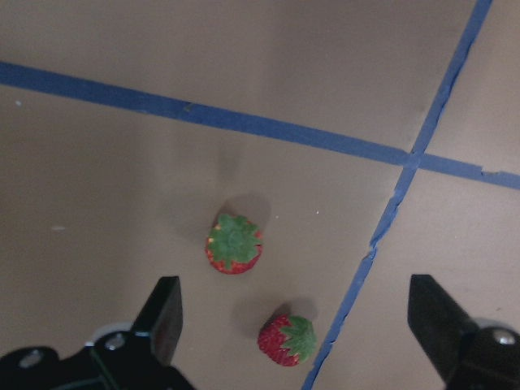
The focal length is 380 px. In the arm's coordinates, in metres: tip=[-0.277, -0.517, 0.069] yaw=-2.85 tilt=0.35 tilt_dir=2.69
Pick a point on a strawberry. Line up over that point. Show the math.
Strawberry: at (288, 340)
Where the gripper would land: (257, 211)
Offset right in the picture ≈ 0.011 m
Offset up in the picture ≈ -0.082 m
Picture right, in the arm's axes = (cos(yaw), sin(yaw)) = (cos(-2.85), sin(-2.85)) = (-0.958, -0.287)
Picture up, in the arm's axes = (-sin(yaw), cos(yaw)) = (0.287, -0.958)
Move = offset right × picture right + offset up × picture up = 0.011 × (-0.958, -0.287) + (-0.082) × (0.287, -0.958) = (-0.034, 0.075) m
New position = tip + move = (-0.277, -0.517) + (-0.034, 0.075) = (-0.311, -0.442) m
Distance to move = √((-0.034)² + 0.075²) = 0.082 m
Lined up already (within 0.02 m)? 0.082 ≥ 0.02, so no
